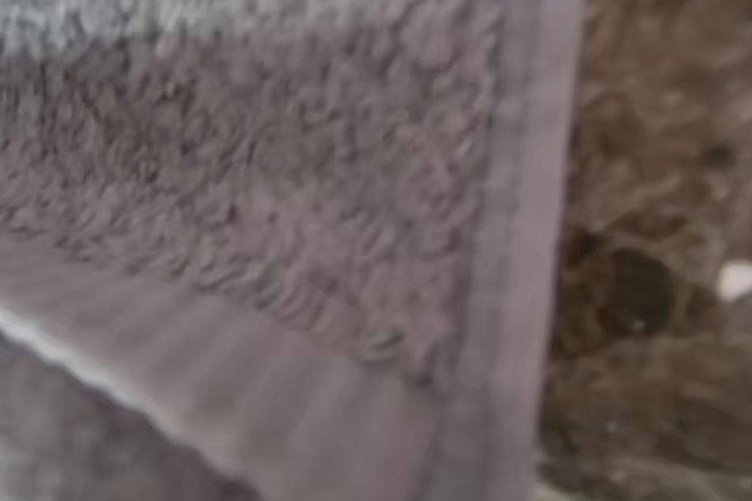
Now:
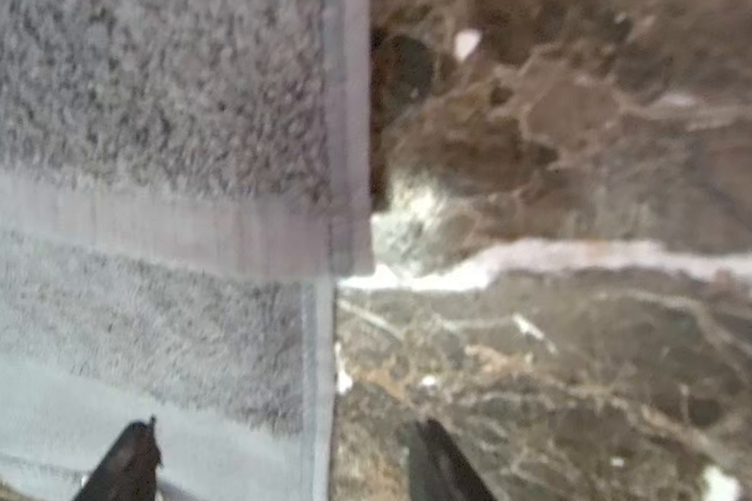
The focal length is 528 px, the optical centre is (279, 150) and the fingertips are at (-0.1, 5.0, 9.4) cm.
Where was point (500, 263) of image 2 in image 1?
out of view
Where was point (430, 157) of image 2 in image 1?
[650, 408]
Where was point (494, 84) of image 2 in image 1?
out of view
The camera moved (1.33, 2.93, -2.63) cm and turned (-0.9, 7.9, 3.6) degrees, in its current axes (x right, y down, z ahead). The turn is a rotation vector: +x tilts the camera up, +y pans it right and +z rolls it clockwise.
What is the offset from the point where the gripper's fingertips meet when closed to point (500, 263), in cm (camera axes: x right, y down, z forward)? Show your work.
Same point in image 1: out of view, so can't triangulate
Estimated depth ≈ 11.4 cm
Right of the camera = (x - centre x) × depth / focal length = (500 - 279) × 11.4 / 528 = 4.8 cm
Down from the camera = (y - centre y) × depth / focal length = (263 - 150) × 11.4 / 528 = 2.4 cm
From the fingertips = (right, down, depth) - fingertips = (4.8, 2.4, 11.4) - (-0.1, 5.0, 9.4) = (4.9, -2.6, 2.0) cm
Would the fingertips close on that exact spot? no
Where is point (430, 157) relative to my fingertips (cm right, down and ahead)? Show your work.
Same point in image 1: (650, 408)
Lens distortion: small
With the camera's turn undone = (650, 408) rotated by (0.9, -7.9, -3.6) degrees = (562, 358)
Shift in y = 358 - 157 = 201 px
Pixels from centre = 358 - 150 = 208 px
Depth = (focal length × move down - pixels from centre × move ahead) / shift = (528 × 2.93 - 208 × (-2.63)) / 201 = (1547.04 - (-547.04)) / 201 = 2094.08 / 201 = 10.4 cm
Right of the camera = (x - centre x) × depth / focal length = (430 - 279) × 10.4 / 528 = 3.0 cm
Down from the camera = (y - centre y) × depth / focal length = (157 - 150) × 10.4 / 528 = 0.1 cm
From the fingertips = (right, down, depth) - fingertips = (3.0, 0.1, 10.4) - (-0.1, 5.0, 9.4) = (3.1, -4.9, 1.0) cm
Would the fingertips close on that exact spot? no
